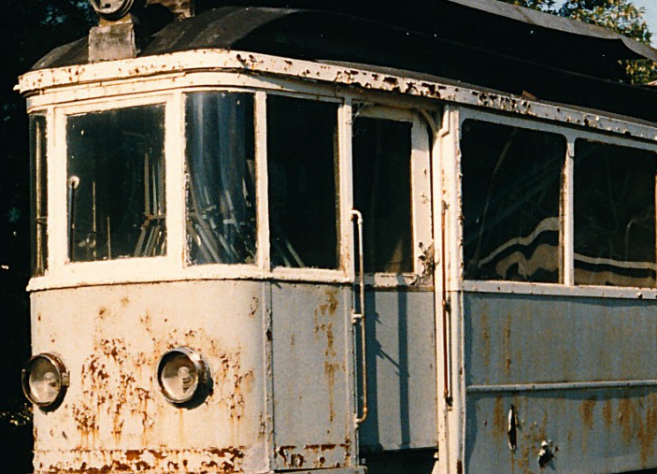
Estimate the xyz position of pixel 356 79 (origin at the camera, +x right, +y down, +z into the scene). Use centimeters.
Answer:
(14, -81, 755)

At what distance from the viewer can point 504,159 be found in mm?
8423

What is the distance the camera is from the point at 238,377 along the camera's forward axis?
6.97m

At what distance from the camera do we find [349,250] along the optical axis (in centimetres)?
748

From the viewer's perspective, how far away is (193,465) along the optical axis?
6.99 m

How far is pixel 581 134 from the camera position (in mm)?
9017

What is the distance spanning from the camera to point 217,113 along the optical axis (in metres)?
7.15

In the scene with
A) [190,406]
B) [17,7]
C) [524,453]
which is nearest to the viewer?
[190,406]

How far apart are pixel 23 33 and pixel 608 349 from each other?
603 centimetres

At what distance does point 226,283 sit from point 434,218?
4.79ft

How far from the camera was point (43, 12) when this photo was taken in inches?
508

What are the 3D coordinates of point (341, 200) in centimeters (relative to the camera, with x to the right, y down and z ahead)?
(7, -19, 752)

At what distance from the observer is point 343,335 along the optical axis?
7408 millimetres

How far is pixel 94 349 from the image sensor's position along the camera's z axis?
24.5ft

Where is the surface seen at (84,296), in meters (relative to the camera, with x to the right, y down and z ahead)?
(-1.24, 0.31, 7.54)

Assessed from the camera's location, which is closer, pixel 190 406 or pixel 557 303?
pixel 190 406

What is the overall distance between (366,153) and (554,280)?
1671mm

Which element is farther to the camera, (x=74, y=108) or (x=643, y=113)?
(x=643, y=113)

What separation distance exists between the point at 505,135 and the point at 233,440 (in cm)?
261

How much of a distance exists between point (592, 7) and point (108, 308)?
19.5 metres

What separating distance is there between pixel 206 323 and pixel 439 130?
183 centimetres

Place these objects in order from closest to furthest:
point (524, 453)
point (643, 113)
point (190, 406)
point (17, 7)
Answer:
1. point (190, 406)
2. point (524, 453)
3. point (643, 113)
4. point (17, 7)

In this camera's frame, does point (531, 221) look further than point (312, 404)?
Yes
